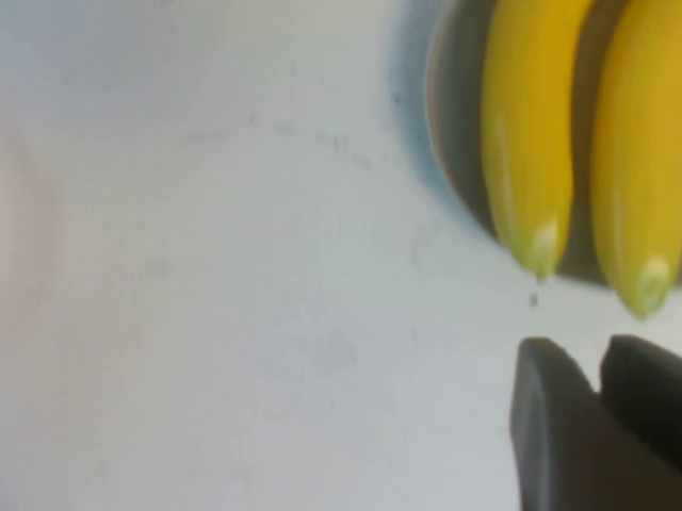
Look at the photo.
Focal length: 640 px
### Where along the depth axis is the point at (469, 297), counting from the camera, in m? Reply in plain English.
The distance from the camera to the point at (469, 297) is 0.312 m.

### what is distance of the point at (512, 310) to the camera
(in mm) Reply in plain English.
Seen from the camera, the point at (512, 310) lies at a depth of 312 mm.

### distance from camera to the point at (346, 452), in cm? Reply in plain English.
From the lens, the point at (346, 452) is about 32.4 cm away.

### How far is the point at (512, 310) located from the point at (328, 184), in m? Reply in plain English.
Taking depth into account, the point at (512, 310) and the point at (328, 184) are 0.108 m apart.

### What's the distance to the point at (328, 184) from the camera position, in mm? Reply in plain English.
The range from the camera to the point at (328, 184) is 310 mm.

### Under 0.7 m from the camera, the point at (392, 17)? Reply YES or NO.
YES

